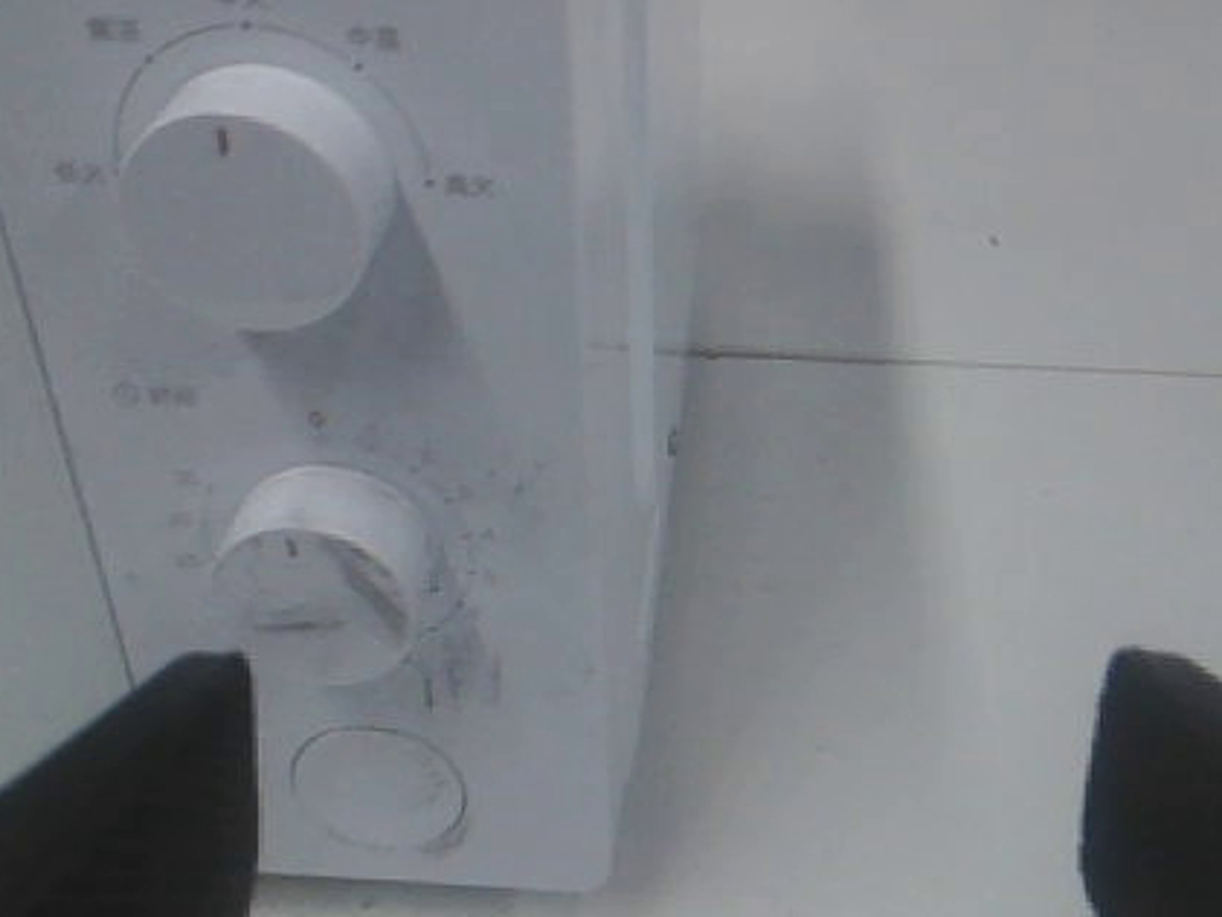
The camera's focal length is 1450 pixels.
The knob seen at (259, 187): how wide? Just about 36 millimeters.
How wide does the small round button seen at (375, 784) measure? roughly 35 millimeters
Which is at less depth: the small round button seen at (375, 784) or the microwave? The microwave.
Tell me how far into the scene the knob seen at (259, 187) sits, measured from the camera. The knob seen at (259, 187) sits about 207 millimeters away.
